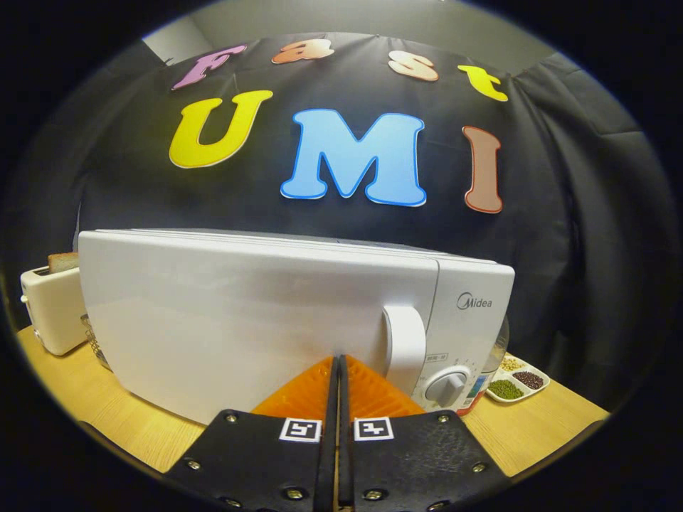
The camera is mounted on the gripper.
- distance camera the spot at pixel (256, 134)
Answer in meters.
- Around 0.495m.
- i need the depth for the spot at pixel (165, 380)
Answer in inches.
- Around 5.1in.
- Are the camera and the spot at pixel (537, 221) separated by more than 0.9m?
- No.
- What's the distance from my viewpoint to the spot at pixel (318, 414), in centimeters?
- Around 7.3cm.
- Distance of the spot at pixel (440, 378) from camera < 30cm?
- Yes.
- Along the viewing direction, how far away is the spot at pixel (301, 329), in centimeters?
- Around 13.1cm.
